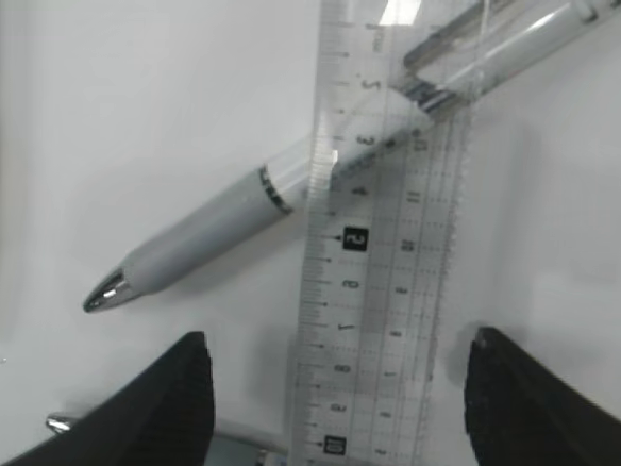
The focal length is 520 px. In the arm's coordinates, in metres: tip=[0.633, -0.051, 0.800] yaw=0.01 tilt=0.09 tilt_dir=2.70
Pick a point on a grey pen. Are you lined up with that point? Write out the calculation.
Grey pen: pixel (212, 229)
Spot straight below the gripper: (337, 344)
Error right in the image ~ -0.027 m
Error up in the image ~ 0.028 m
Image right, in the arm's axes = (cos(yaw), sin(yaw)) = (cos(0.01), sin(0.01)) = (1.000, 0.010)
Image up, in the arm's axes = (-sin(yaw), cos(yaw)) = (-0.010, 1.000)
Move = error right * image right + error up * image up = -0.027 * (1.000, 0.010) + 0.028 * (-0.010, 1.000) = (-0.027, 0.028) m
New position = tip + move = (0.633, -0.051) + (-0.027, 0.028) = (0.606, -0.023) m
Distance to move = sqrt((-0.027)**2 + 0.028**2) = 0.039 m
Lined up (within 0.02 m)? 0.039 >= 0.02, so no
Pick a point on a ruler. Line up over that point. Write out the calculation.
Ruler: pixel (373, 266)
Spot straight below the gripper: (337, 344)
Error right in the image ~ 0.008 m
Error up in the image ~ 0.022 m
Image right, in the arm's axes = (cos(yaw), sin(yaw)) = (cos(0.01), sin(0.01)) = (1.000, 0.010)
Image up, in the arm's axes = (-sin(yaw), cos(yaw)) = (-0.010, 1.000)
Move = error right * image right + error up * image up = 0.008 * (1.000, 0.010) + 0.022 * (-0.010, 1.000) = (0.008, 0.022) m
New position = tip + move = (0.633, -0.051) + (0.008, 0.022) = (0.641, -0.029) m
Distance to move = sqrt(0.008**2 + 0.022**2) = 0.023 m
Already lined up (within 0.02 m)? 0.023 >= 0.02, so no
